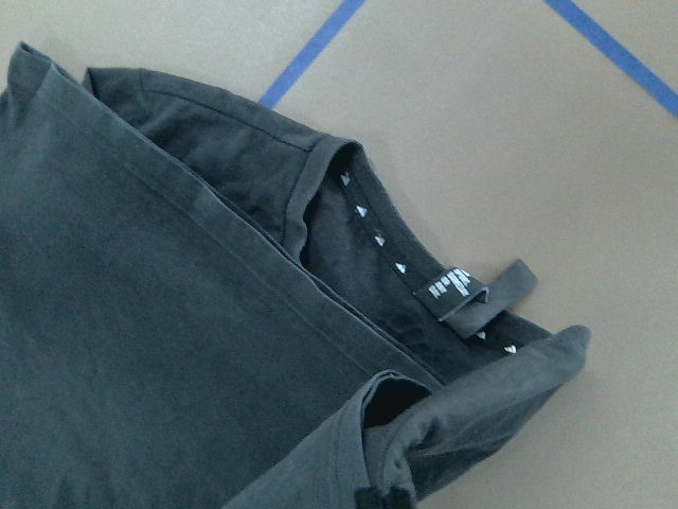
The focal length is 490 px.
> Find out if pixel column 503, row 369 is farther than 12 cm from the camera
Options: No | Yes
Yes
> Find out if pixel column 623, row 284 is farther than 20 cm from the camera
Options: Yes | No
Yes
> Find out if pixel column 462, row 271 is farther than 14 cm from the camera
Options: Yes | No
Yes
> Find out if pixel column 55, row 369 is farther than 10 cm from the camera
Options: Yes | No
Yes
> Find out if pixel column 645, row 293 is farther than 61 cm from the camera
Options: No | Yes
No
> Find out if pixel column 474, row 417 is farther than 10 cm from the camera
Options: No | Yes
Yes
